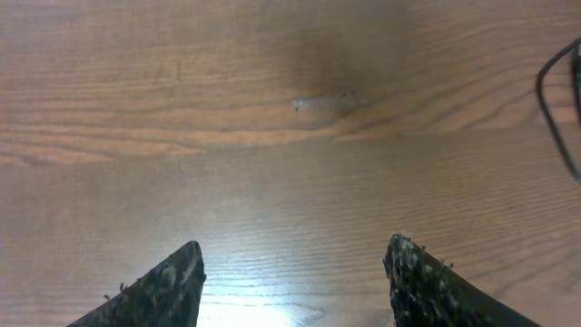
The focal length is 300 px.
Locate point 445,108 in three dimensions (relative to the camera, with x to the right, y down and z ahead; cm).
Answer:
(17.6, -6.0, 32.7)

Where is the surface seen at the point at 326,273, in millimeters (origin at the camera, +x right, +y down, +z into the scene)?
(41, 117, 309)

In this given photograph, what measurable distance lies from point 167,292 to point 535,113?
40.5 centimetres

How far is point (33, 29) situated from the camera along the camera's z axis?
344mm

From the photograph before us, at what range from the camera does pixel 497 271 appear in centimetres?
30.6

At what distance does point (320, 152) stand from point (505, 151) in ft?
0.66

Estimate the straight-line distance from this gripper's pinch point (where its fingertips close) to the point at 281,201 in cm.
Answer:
22.3

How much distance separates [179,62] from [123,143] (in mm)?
111

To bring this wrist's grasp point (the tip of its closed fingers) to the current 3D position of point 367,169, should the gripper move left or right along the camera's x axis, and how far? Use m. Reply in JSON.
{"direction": "right", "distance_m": 0.087}

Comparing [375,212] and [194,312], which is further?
[375,212]

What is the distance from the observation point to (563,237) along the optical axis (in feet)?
1.01

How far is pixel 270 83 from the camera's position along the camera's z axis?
0.33 metres

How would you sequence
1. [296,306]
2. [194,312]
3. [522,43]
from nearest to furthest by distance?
[194,312], [296,306], [522,43]

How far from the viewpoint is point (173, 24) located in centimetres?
34.2

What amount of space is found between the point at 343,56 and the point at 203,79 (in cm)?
16.1

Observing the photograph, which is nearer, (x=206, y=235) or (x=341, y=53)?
(x=206, y=235)

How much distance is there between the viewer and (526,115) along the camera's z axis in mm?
325

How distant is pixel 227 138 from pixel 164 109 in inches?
3.12

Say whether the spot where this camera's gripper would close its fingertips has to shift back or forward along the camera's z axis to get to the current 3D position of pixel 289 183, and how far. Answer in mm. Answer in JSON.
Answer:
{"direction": "forward", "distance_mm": 225}

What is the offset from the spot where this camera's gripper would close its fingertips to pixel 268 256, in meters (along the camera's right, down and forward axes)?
(-0.020, 0.065, 0.217)

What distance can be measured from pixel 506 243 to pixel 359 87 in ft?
0.75

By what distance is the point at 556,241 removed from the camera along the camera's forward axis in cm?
30.9

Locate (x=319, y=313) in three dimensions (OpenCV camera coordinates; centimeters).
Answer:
(3.3, 15.8, 30.4)

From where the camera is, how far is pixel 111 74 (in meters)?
0.34

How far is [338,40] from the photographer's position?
0.34m

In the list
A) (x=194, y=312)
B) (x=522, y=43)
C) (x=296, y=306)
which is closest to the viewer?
(x=194, y=312)
